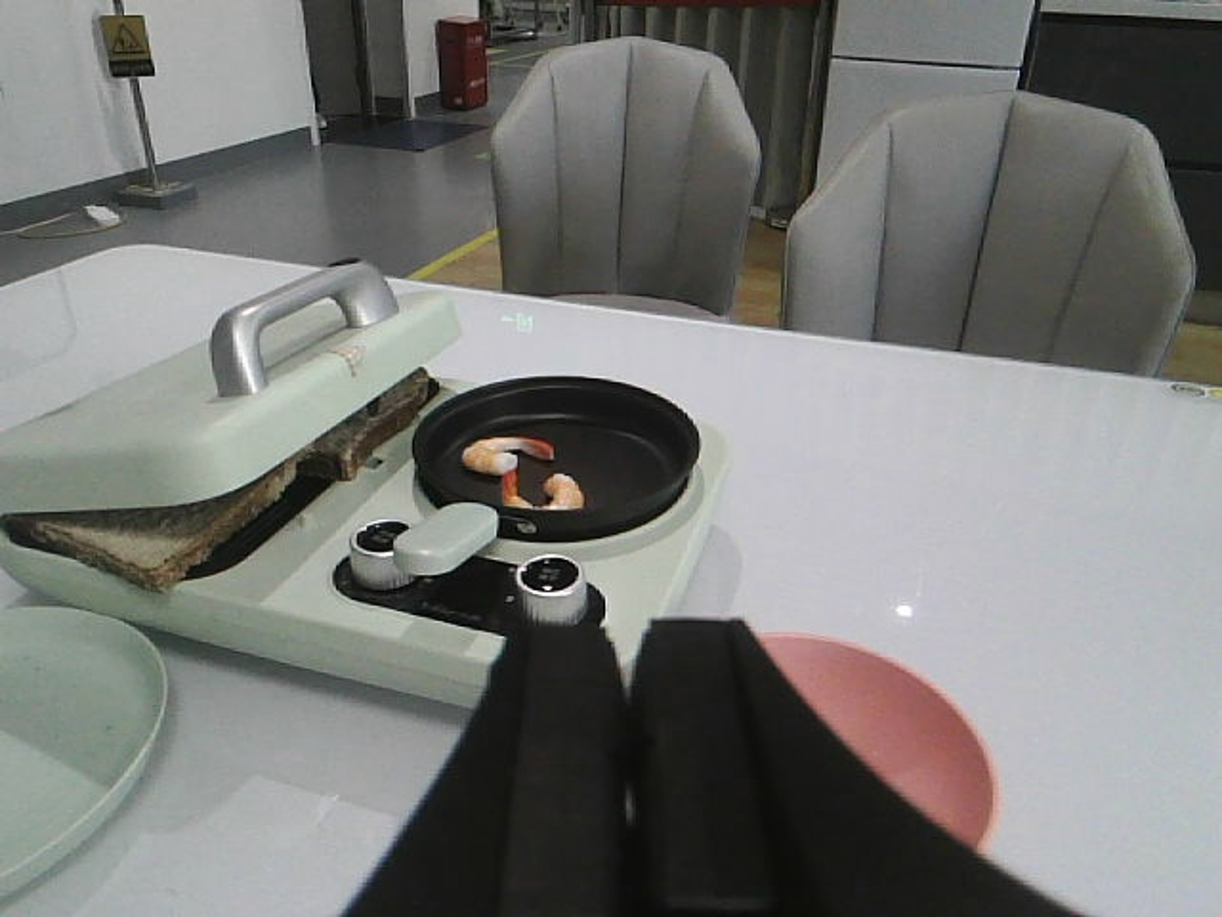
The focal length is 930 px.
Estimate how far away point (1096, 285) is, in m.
1.151
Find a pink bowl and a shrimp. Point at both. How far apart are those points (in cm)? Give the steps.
Pink bowl: at (888, 715), depth ≈ 39.0 cm
Shrimp: at (489, 457), depth ≈ 53.9 cm
Offset in the image plane ≈ 21.4 cm
Depth offset = 53.9 - 39.0 = 14.9 cm
Distance = sqrt(offset in the image plane^2 + depth offset^2) = sqrt(21.4^2 + 14.9^2) = 26.1 cm
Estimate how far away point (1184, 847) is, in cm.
39.4
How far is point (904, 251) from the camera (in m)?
1.259
